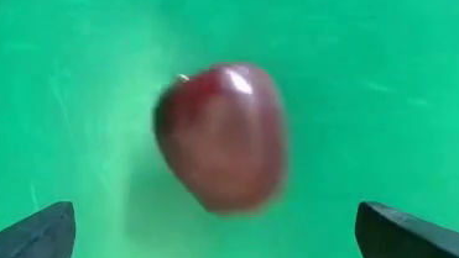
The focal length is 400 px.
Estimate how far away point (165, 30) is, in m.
0.228
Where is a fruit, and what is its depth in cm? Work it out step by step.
Pixel: (223, 135)
Opposite edges: (212, 66), (230, 212)
Span in the image = sqrt((230 - 212)^2 + (212 - 66)^2) = 147 px
True span ≈ 7.0 cm
Depth = focal length * true span / span in the image = 400 * 7.0 / 147 = 19.0 cm
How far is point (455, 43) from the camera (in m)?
0.217
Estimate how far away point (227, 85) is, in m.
0.178
